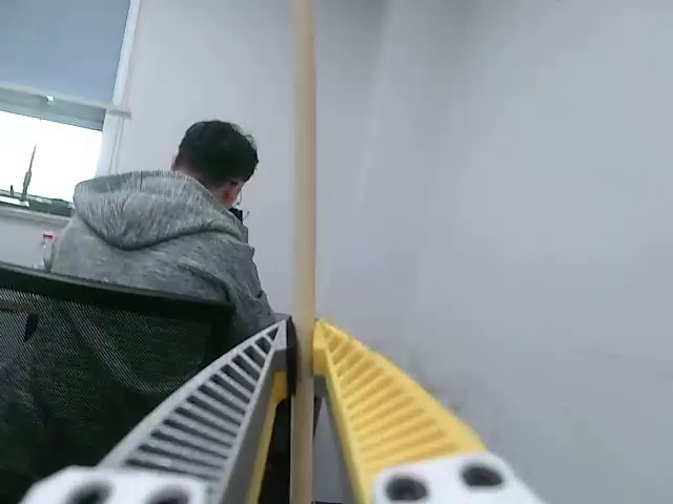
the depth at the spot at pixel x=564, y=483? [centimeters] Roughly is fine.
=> 94 cm.
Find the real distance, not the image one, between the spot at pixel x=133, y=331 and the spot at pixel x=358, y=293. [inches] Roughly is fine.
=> 46 in.
